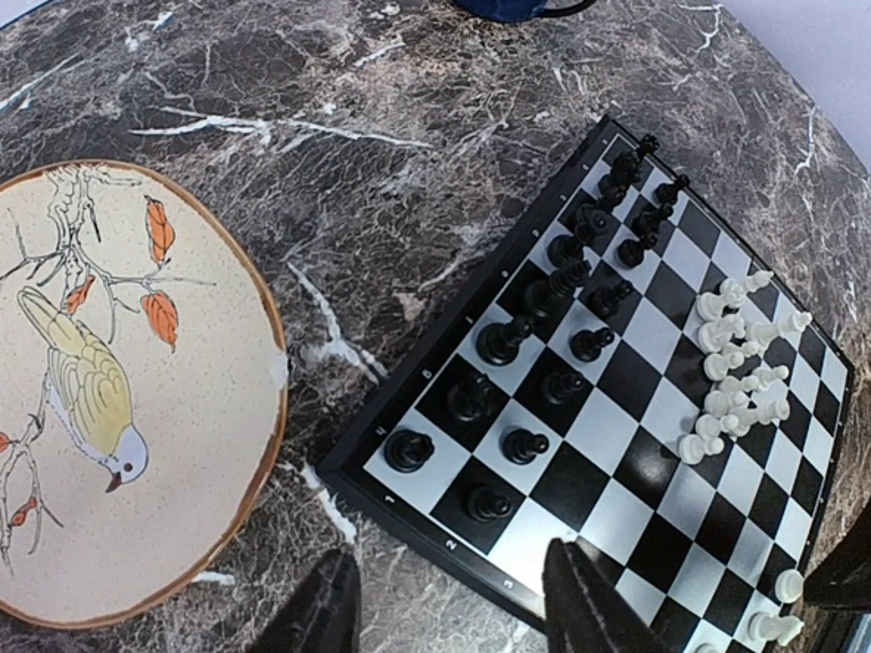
Question: How far does the TCP still need to travel forward to reach the level of the round beige plate at 117,404? No need to be exact. Don't use digits.
Answer: Eight centimetres.

Question: Left or right of the claw is the round beige plate at 117,404?
Answer: Left.

